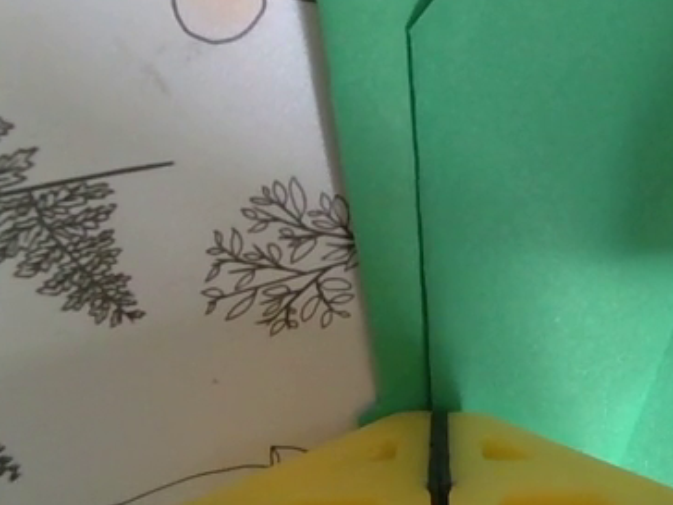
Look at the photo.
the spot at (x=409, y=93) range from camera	0.074 meters
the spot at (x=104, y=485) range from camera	0.082 meters
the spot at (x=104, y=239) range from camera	0.072 meters
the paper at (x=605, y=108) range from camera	0.078 meters
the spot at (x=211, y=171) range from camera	0.073 meters
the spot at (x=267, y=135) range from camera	0.074 meters
